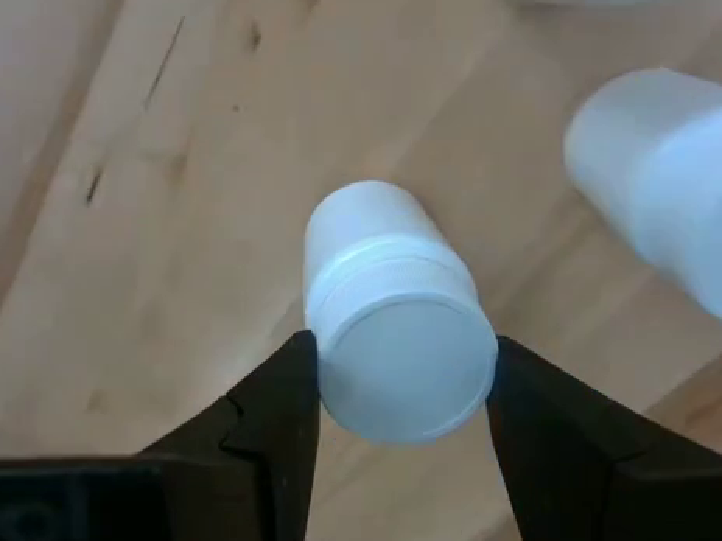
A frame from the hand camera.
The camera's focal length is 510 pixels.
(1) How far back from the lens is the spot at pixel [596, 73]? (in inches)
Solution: About 5.5 inches.
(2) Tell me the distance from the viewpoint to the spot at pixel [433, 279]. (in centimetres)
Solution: About 9.6 centimetres.
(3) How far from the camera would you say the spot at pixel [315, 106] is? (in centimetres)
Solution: About 15.0 centimetres.
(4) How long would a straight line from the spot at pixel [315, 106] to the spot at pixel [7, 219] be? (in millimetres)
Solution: About 117 millimetres.
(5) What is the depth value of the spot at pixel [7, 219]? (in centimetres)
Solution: About 17.5 centimetres.
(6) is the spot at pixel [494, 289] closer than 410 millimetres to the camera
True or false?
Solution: True.
